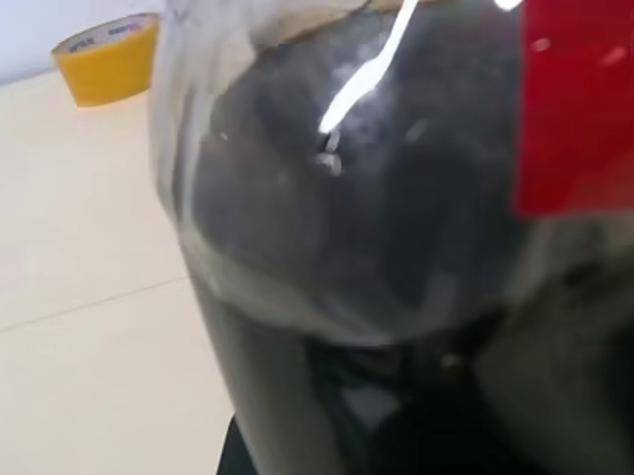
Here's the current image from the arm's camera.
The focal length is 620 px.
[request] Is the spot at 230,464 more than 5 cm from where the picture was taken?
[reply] Yes.
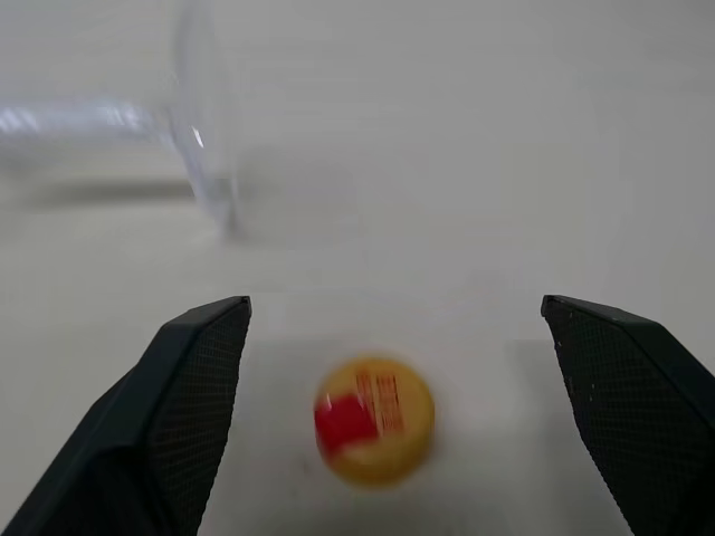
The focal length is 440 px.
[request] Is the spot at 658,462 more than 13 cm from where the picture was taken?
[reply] No.
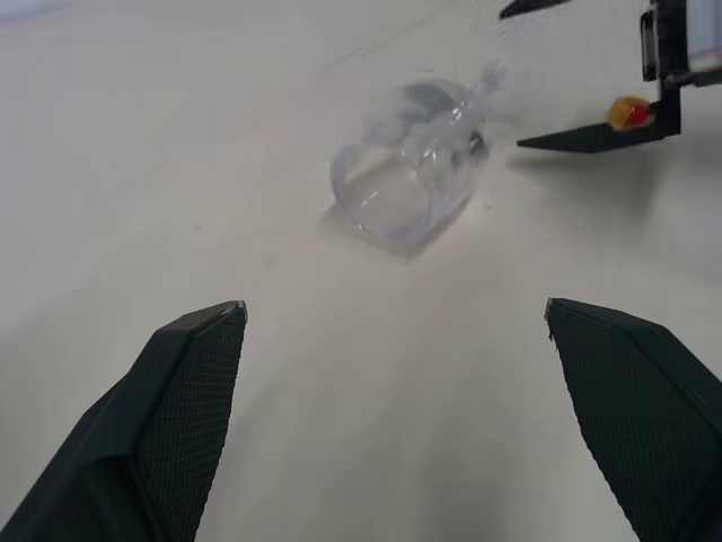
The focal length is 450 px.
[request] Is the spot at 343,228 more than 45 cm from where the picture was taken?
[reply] No.
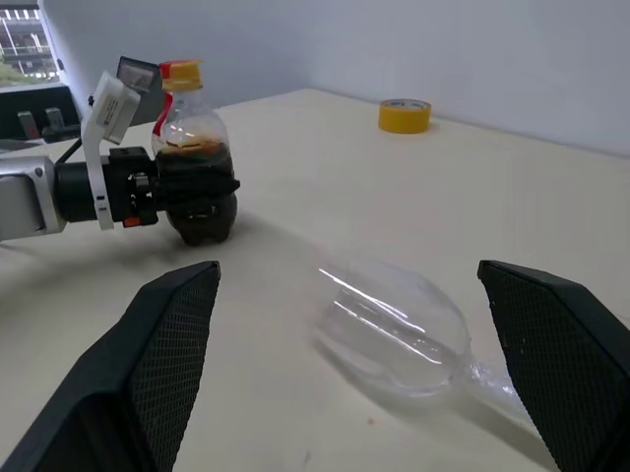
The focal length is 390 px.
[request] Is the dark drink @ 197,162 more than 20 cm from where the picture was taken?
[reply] Yes.
